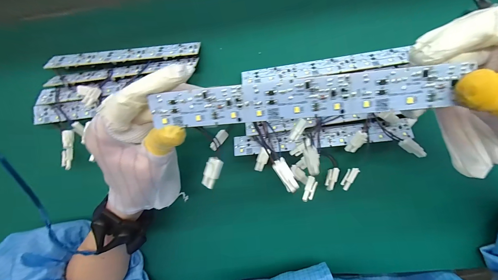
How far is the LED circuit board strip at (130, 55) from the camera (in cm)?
27.6
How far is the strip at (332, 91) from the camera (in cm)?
14.1
